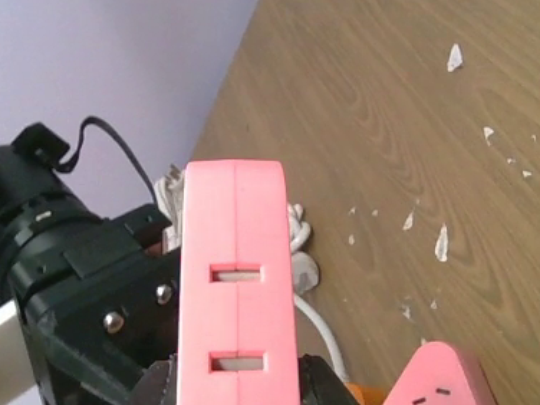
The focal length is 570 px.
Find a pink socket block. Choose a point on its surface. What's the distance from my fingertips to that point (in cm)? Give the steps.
Where the fingertips would meet: at (242, 394), depth ≈ 9.5 cm
Pink socket block: at (237, 391), depth ≈ 7.3 cm
Ahead = object depth − fingertip depth = 7.3 − 9.5 = -2.2 cm
Right of the fingertips ≈ -0.1 cm
Down from the fingertips ≈ -0.9 cm
Distance = √(ahead² + right² + down²) = √((-2.2)² + (-0.1)² + (-0.9)²) = 2.4 cm
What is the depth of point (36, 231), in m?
0.242
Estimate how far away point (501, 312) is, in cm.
30.3
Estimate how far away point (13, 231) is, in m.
0.247
